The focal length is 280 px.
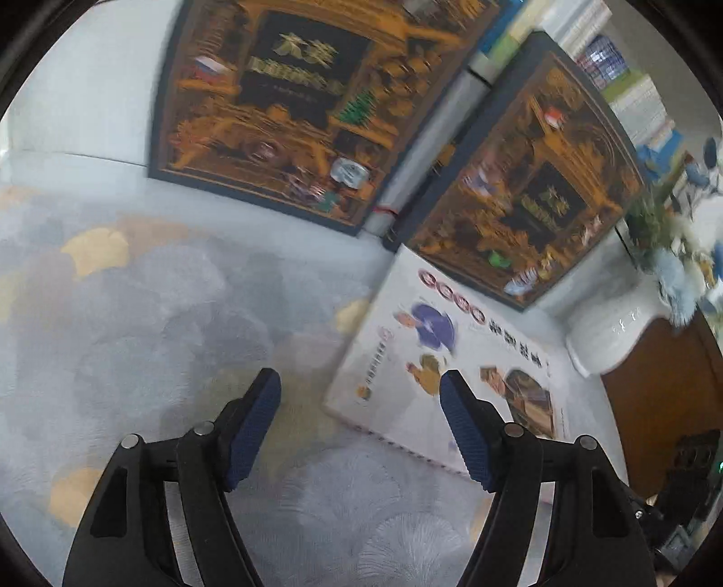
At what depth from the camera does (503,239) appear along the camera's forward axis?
22.7 centimetres

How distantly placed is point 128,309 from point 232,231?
0.102m

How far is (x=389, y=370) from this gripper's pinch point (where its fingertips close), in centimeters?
4.5

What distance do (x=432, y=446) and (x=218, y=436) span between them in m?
0.125

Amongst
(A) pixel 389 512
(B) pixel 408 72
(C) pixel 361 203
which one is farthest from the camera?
(C) pixel 361 203

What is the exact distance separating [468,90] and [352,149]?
101mm

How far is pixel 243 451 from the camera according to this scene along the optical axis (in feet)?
0.237

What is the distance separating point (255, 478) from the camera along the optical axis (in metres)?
0.097

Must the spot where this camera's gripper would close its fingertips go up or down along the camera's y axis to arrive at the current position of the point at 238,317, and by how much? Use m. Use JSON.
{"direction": "up", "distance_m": 0.025}

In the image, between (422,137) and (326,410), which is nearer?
(326,410)

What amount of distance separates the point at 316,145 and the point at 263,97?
53 mm

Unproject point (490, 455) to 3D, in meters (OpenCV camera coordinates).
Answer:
(0.038, 0.044, 0.064)

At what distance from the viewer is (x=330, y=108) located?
151 millimetres

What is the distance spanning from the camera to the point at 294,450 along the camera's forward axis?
115 millimetres

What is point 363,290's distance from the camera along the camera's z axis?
0.215 meters

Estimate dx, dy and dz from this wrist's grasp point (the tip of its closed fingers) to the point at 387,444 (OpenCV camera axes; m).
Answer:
(0.016, 0.043, 0.007)

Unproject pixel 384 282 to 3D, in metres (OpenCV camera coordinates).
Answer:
(0.019, -0.014, 0.214)

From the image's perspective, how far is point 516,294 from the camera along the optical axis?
278 millimetres

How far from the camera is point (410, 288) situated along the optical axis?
0.733 feet

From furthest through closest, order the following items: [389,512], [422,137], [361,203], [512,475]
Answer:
[361,203]
[422,137]
[389,512]
[512,475]

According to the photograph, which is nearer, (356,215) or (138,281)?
(138,281)

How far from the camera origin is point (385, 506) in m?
0.111

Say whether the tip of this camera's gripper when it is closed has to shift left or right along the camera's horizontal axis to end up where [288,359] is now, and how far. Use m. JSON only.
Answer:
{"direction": "left", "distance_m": 0.038}

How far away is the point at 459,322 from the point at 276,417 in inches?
6.52

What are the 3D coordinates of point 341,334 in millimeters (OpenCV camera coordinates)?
(-11, 21, 176)

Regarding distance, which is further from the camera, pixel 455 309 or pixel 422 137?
pixel 455 309

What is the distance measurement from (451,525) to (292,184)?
0.251 m
